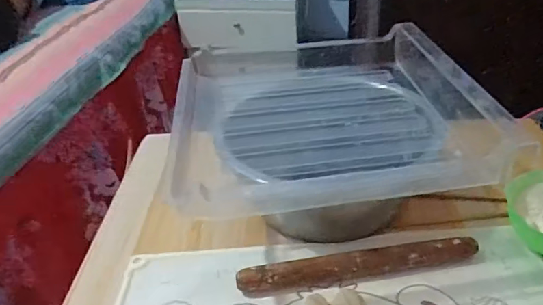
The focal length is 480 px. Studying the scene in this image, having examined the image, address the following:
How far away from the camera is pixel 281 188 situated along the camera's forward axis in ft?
1.735

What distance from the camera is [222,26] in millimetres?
1832

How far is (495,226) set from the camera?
23.35 inches

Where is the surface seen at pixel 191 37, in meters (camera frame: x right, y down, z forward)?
(-0.295, -0.432, 1.864)

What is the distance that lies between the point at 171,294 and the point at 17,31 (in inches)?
45.76

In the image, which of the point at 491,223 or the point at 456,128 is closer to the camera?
the point at 456,128

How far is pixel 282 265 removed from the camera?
529 mm

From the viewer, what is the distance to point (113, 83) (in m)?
1.365

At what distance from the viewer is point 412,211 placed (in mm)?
635

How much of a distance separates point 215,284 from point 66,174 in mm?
744

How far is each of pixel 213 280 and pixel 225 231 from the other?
82 mm

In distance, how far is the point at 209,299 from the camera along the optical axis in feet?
1.786

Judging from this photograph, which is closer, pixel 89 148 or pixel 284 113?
pixel 284 113

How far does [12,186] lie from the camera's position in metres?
1.007

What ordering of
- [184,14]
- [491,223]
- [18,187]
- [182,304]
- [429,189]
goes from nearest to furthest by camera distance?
[429,189], [182,304], [491,223], [18,187], [184,14]

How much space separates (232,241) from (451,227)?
29.1cm

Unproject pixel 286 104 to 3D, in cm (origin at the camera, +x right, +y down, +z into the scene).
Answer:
(2.3, -6.9, 69.1)

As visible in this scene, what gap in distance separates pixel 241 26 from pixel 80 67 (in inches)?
28.45

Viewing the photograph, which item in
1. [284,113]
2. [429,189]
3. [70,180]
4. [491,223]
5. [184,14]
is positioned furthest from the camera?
[184,14]

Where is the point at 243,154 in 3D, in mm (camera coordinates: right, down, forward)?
(-32, 3, 578)

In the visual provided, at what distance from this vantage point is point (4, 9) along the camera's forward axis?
140.6 cm

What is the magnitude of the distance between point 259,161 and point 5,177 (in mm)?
640
